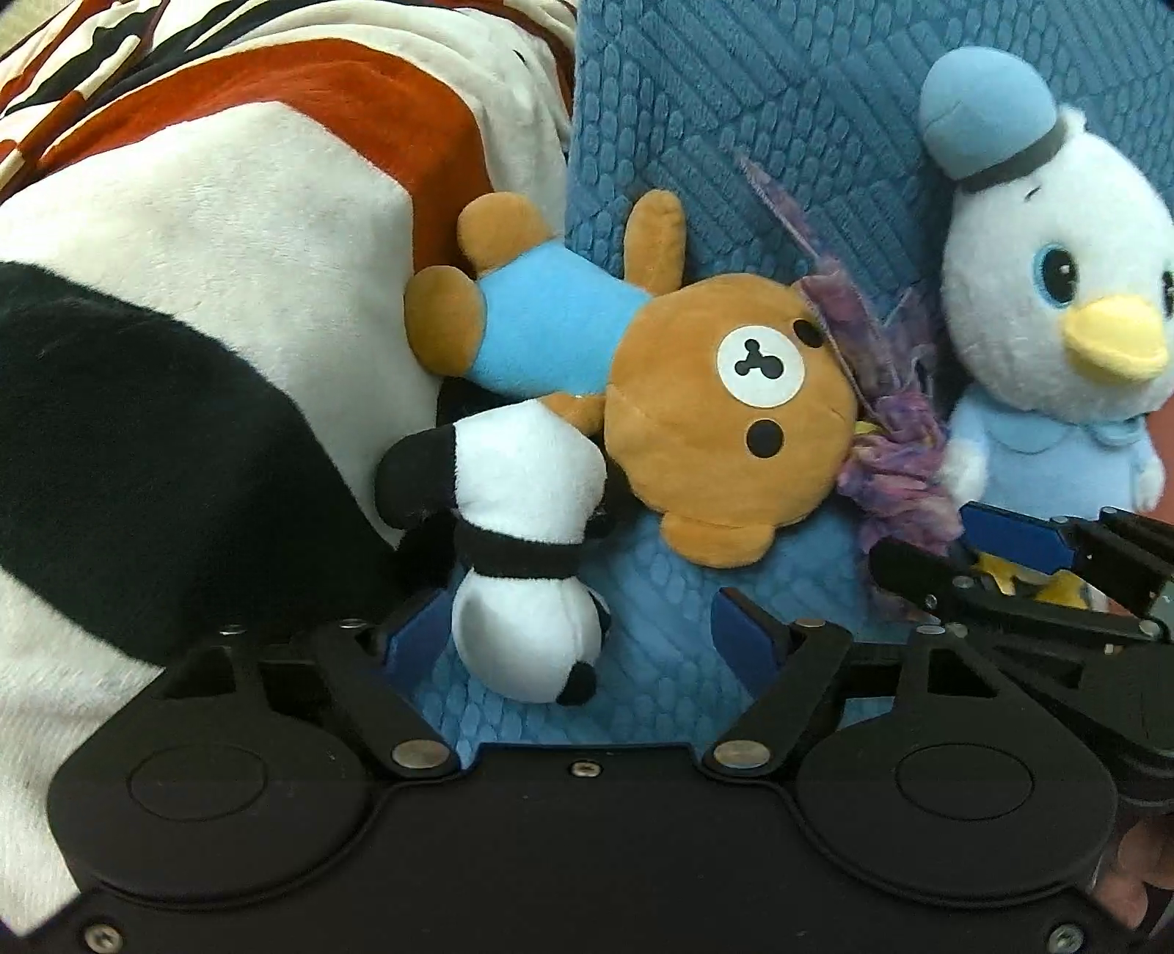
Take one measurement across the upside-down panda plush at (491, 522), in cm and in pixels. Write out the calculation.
True span ~ 9.9 cm
Edges: (489, 410), (495, 691)
Span in pixels = sqrt((495 - 489)**2 + (691 - 410)**2) = 281 px
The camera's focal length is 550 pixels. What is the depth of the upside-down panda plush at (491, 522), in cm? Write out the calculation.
Distance = focal length * true span / span in pixels = 550 * 9.9 / 281 = 19.4 cm
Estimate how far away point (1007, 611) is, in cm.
11.7
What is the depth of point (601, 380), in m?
0.233
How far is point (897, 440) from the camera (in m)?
0.196
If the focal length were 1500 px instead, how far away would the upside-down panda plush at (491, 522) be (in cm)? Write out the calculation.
Distance = focal length * true span / span in pixels = 1500 * 9.9 / 281 = 52.8 cm
